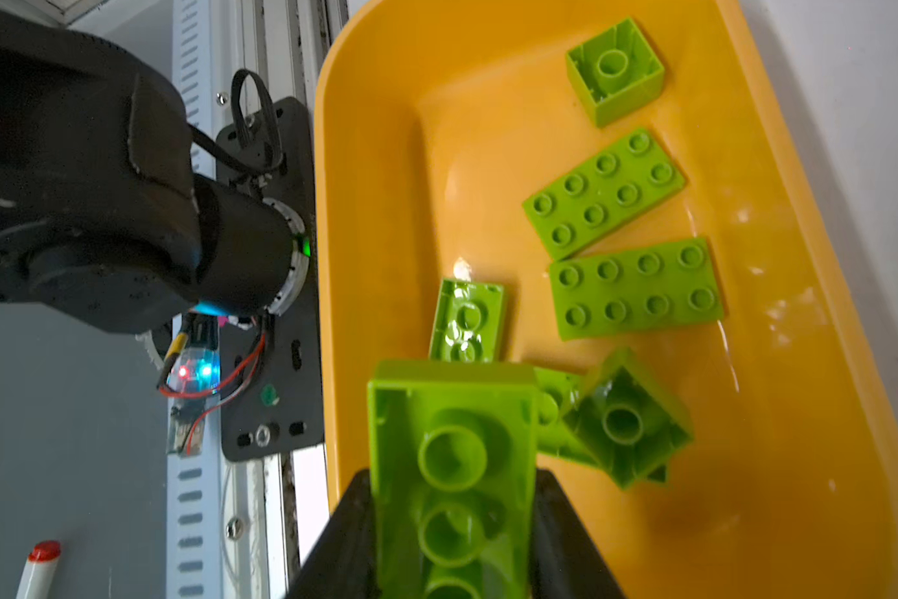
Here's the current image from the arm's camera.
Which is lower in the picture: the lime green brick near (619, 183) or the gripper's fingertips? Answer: The gripper's fingertips.
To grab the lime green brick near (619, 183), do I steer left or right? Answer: Right.
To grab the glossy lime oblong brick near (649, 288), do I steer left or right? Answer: Right.
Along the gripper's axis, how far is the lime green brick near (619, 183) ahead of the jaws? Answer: About 4.7 inches.
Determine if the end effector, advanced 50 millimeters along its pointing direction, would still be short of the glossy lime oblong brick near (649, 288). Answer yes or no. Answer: Yes.
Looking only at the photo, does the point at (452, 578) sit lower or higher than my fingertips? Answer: Lower.
